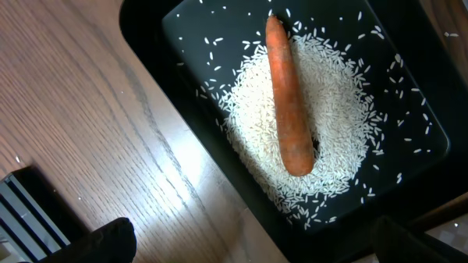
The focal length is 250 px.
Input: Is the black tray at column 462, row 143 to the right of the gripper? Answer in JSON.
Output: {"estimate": true}
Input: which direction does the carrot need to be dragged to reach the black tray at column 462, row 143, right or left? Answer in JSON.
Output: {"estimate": "right"}
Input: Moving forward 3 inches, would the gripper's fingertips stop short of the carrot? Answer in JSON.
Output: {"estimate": true}
